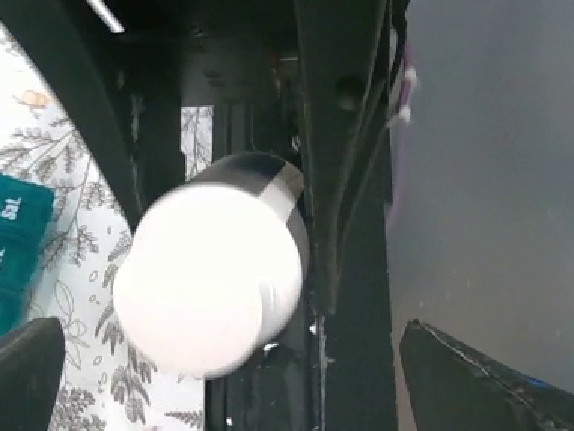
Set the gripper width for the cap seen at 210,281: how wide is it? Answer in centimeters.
Around 4.8 cm.

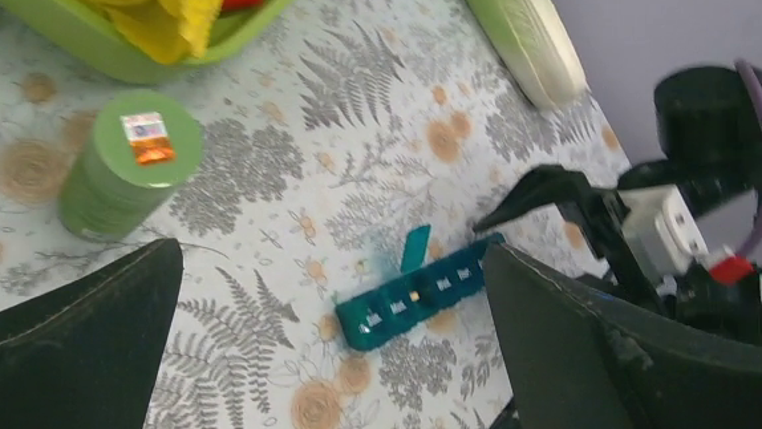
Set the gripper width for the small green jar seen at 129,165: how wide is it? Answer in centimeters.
Around 4.4 cm.

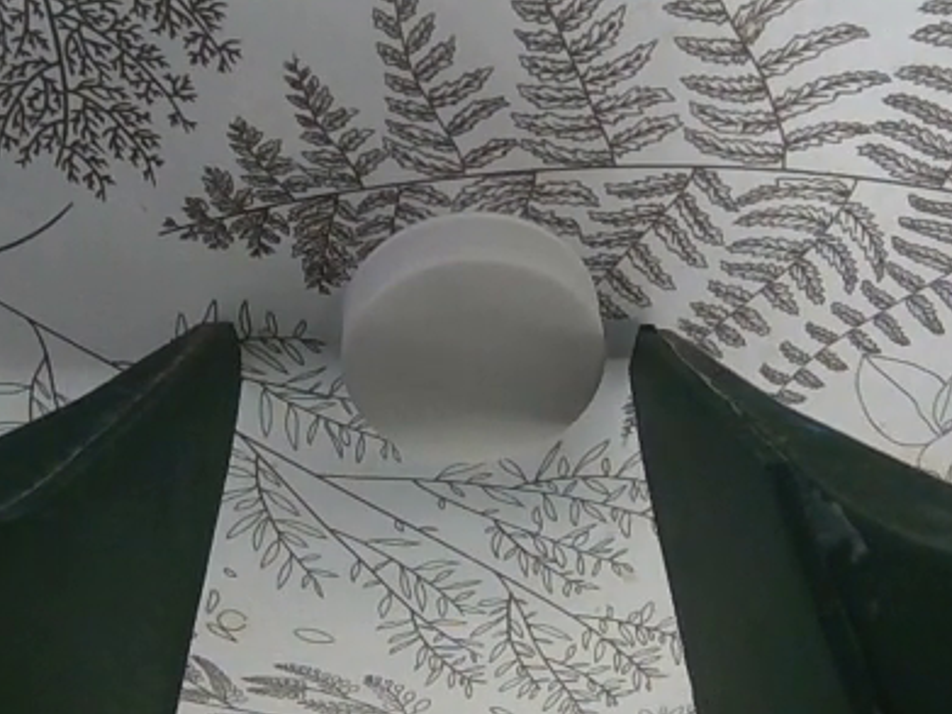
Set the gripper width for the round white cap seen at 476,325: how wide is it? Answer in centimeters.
Around 3.8 cm.

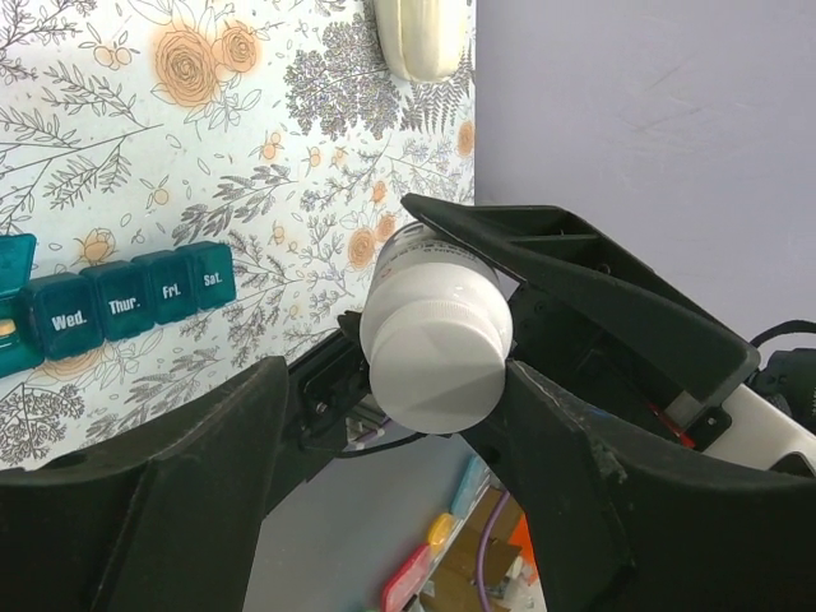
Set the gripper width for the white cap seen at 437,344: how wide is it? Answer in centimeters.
Around 3.8 cm.

